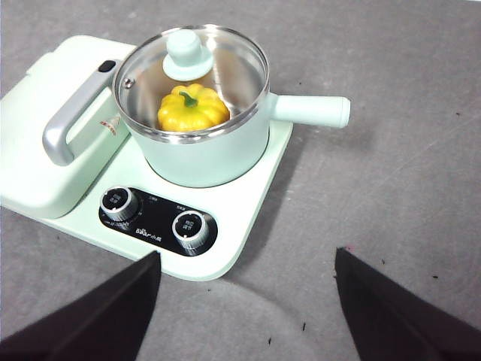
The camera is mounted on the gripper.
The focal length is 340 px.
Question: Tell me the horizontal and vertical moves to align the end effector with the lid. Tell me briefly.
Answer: Approximately 4.9 cm to the left and 4.6 cm up.

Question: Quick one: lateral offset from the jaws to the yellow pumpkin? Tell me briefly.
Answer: 5.8 cm to the left, approximately.

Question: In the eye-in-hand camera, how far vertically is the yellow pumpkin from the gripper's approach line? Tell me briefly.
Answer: That's 0.9 cm up, gripper frame.

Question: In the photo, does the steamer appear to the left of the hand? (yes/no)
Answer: yes

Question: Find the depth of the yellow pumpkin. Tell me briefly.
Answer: That's 36.9 cm.

